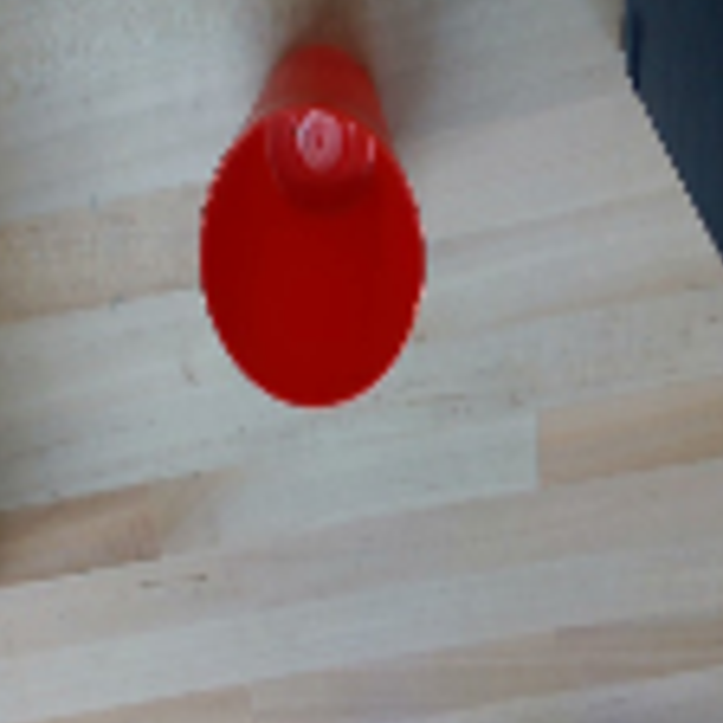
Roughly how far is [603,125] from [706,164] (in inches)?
3.55

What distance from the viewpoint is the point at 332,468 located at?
1.279 ft

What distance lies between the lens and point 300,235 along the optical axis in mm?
320

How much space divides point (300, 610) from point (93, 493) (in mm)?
115

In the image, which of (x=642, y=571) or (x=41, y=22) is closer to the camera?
(x=41, y=22)

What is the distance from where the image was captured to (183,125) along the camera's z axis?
1.048 ft

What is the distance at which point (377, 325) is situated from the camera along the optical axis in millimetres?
280

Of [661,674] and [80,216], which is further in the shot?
[661,674]

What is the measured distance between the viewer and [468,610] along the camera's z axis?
1.396ft

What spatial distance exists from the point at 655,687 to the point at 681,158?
0.272m

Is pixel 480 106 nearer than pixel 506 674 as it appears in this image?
Yes

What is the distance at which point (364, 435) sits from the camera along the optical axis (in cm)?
38.3

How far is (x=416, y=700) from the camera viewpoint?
1.478 ft

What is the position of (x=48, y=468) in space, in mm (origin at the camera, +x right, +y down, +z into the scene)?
(-149, 38, 384)

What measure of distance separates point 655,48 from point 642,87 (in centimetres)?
2.0

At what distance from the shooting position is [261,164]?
0.321 m

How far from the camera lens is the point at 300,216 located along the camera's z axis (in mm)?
328

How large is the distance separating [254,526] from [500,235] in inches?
6.46

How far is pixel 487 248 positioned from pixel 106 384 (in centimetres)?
17.8

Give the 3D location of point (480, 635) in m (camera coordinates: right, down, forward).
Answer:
(0.065, 0.111, 0.433)

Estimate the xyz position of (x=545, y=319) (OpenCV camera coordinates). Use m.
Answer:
(0.083, -0.014, 0.360)
